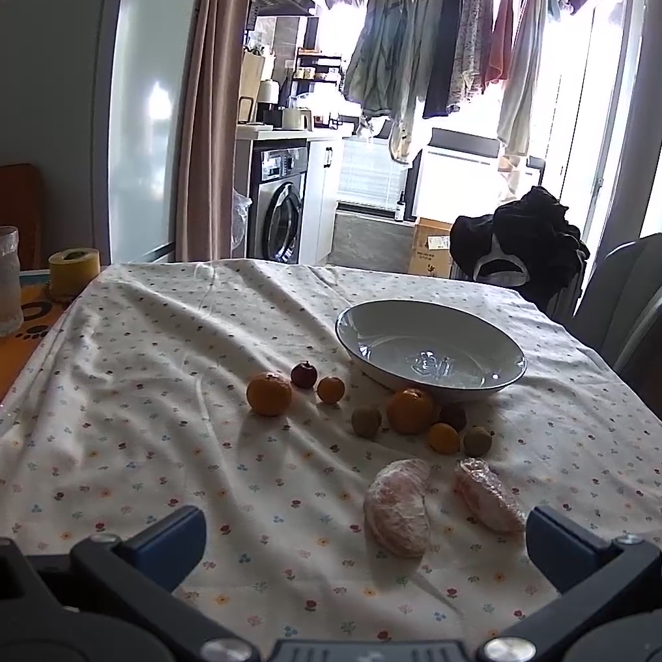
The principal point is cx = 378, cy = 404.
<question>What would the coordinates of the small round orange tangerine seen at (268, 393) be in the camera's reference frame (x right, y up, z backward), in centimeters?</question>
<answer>(-8.4, 0.1, -40.5)</answer>
